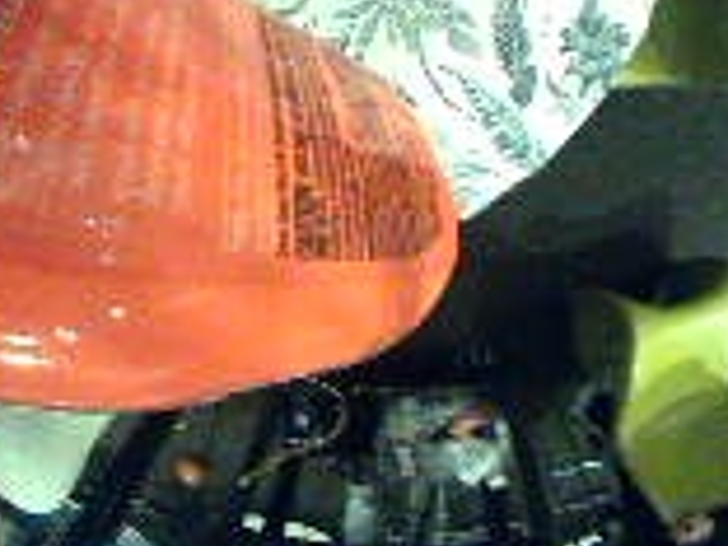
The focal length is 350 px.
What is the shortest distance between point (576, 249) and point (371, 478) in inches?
42.52

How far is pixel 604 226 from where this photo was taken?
1.190 meters

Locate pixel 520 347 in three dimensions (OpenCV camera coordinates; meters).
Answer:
(0.668, 0.350, 1.498)

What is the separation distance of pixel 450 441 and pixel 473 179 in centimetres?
108.3

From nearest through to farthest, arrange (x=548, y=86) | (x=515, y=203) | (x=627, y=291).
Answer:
(x=548, y=86) → (x=515, y=203) → (x=627, y=291)

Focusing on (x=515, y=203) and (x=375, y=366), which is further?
(x=375, y=366)

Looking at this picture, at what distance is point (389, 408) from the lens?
50.17 inches

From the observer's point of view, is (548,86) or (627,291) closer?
(548,86)

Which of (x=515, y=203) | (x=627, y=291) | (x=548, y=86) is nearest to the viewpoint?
(x=548, y=86)

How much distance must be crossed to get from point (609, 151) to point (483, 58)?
114.0cm

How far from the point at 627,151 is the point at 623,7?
3.688 feet

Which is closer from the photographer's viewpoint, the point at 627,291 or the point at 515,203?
the point at 515,203

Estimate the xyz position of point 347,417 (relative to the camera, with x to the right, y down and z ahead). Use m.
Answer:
(-0.055, 0.528, 1.285)

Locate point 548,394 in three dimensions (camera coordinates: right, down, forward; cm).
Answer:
(79.8, 57.6, 148.2)

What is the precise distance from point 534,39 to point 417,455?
3.993ft

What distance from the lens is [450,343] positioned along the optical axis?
149.0 centimetres

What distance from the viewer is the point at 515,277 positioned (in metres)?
1.318

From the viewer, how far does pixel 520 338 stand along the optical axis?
4.827 ft

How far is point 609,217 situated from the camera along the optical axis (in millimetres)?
1169

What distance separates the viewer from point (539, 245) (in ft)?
4.078

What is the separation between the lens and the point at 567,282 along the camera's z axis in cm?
132.2

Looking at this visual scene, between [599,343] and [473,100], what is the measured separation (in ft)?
4.309

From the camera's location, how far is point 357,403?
1317 mm
